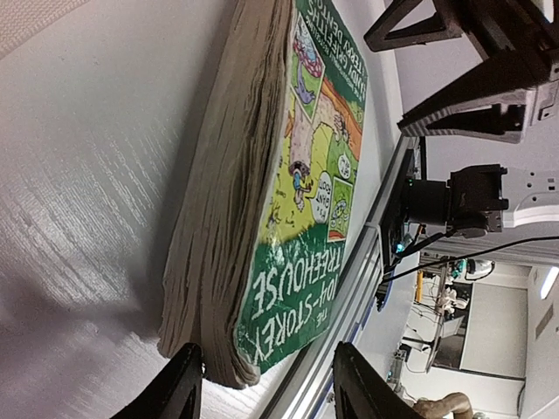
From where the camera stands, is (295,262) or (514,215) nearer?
(295,262)

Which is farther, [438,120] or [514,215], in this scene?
[514,215]

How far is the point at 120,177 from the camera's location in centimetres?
8.9

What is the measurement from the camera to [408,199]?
369 millimetres

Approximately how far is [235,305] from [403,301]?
0.583 meters

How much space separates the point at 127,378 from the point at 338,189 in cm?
14.7

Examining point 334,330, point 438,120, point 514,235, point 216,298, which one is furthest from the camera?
point 514,235

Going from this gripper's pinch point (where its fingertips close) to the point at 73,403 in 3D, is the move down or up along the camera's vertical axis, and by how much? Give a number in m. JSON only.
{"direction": "down", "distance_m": 0.019}

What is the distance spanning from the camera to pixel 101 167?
3.29 inches

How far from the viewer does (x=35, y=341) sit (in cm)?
6.4

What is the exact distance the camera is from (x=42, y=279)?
6.8 centimetres

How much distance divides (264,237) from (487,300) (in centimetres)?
601.7

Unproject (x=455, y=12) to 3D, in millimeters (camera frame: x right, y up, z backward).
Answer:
(125, 130, -146)

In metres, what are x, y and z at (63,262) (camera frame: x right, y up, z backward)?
(-0.063, -0.018, -0.074)

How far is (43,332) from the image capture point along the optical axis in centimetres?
6.7

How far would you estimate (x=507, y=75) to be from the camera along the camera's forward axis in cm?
9.4

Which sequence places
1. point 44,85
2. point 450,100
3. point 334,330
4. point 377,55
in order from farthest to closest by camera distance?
point 377,55 → point 334,330 → point 450,100 → point 44,85

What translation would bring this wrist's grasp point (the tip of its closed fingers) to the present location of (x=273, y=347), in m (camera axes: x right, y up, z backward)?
(0.000, -0.010, -0.024)

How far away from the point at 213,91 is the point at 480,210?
0.328 m

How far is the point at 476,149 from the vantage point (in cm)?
46.2

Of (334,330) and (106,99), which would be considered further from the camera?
(334,330)

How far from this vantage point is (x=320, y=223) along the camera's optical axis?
6.04 inches

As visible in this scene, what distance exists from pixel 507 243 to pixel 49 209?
0.739 meters

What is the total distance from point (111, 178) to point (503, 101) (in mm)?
162

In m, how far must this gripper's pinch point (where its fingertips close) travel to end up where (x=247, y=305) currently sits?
0.020

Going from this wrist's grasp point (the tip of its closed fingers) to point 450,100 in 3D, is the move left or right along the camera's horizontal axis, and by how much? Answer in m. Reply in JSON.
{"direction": "right", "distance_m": 0.087}

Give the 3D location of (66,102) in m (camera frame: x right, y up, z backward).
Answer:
(-0.061, 0.030, -0.070)
